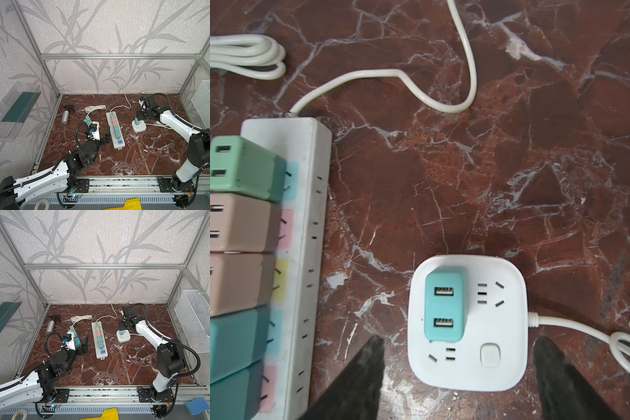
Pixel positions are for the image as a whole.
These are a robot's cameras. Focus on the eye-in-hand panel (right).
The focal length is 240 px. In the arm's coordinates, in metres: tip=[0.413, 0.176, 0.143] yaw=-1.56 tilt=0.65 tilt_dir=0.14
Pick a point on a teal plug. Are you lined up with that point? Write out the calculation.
Teal plug: pixel (444, 307)
Spot straight below the gripper: (462, 312)
Gap right in the image ≈ -0.011 m
Gap up in the image ≈ 0.003 m
Image right, in the arm's axes = (cos(yaw), sin(yaw)) = (cos(-1.56), sin(-1.56)) = (0.011, -1.000)
Image up, in the arm's axes = (-sin(yaw), cos(yaw)) = (1.000, 0.011)
Move = gap right × image right + gap up × image up = -0.011 × (0.011, -1.000) + 0.003 × (1.000, 0.011) = (0.003, 0.011) m
New position = tip + move = (0.413, 0.176) + (0.003, 0.011) = (0.416, 0.187) m
Distance to move = √(0.003² + 0.011²) = 0.011 m
Lined up (within 0.02 m)? 0.011 < 0.02, so yes
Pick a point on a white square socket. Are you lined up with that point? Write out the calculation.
White square socket: pixel (492, 363)
Spot straight below the gripper: (462, 312)
Gap right in the image ≈ 0.021 m
Gap up in the image ≈ -0.045 m
Image right, in the arm's axes = (cos(yaw), sin(yaw)) = (cos(-1.56), sin(-1.56)) = (0.011, -1.000)
Image up, in the arm's axes = (-sin(yaw), cos(yaw)) = (1.000, 0.011)
Move = gap right × image right + gap up × image up = 0.021 × (0.011, -1.000) + (-0.045) × (1.000, 0.011) = (-0.045, -0.021) m
New position = tip + move = (0.413, 0.176) + (-0.045, -0.021) = (0.368, 0.155) m
Distance to move = √((-0.045)² + (-0.021)²) = 0.050 m
Lined up (within 0.02 m)? 0.050 ≥ 0.02, so no
